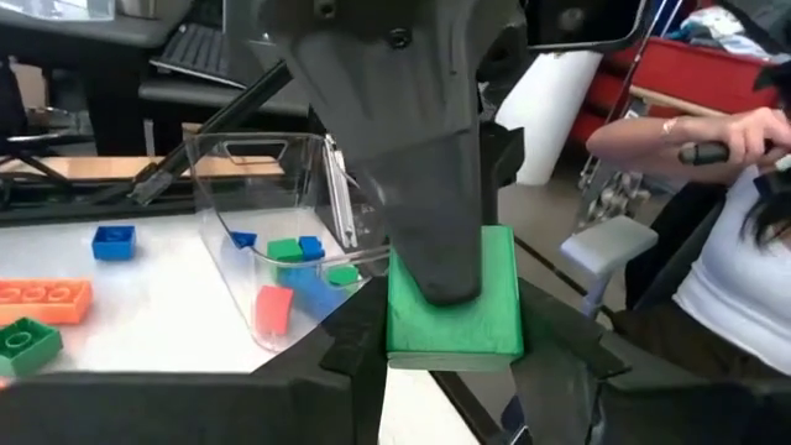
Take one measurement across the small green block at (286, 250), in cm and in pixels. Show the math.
Real size ~ 3.4 cm
Edges: (267, 250), (300, 250)
Size in the image = 300 - 267 = 33 px
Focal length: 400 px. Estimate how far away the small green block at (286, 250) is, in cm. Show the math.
Depth = focal length * real size / size in the image = 400 * 3.4 / 33 = 41.2 cm
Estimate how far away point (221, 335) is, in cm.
35.0
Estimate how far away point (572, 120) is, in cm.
252.7
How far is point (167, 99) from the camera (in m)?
0.74
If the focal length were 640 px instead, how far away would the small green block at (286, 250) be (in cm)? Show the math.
Depth = focal length * real size / size in the image = 640 * 3.4 / 33 = 65.9 cm
